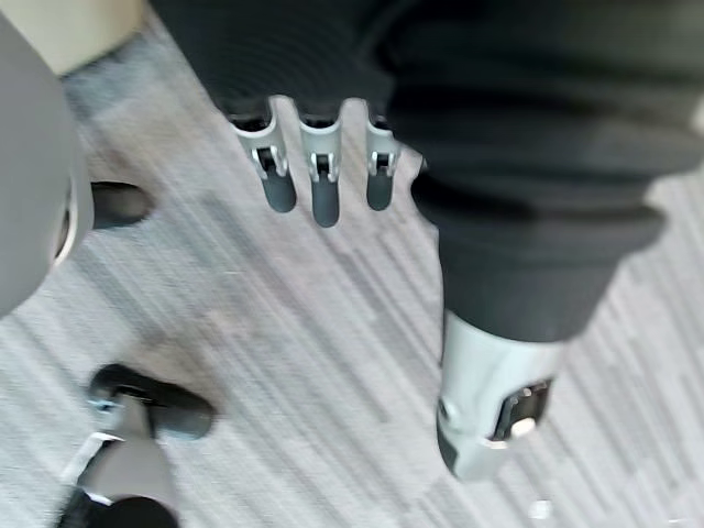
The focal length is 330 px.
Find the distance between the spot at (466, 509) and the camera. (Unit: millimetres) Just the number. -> 698
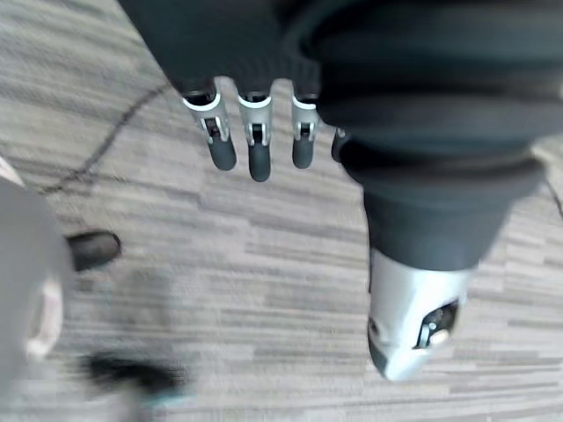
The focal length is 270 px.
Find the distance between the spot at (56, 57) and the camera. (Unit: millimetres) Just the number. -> 480
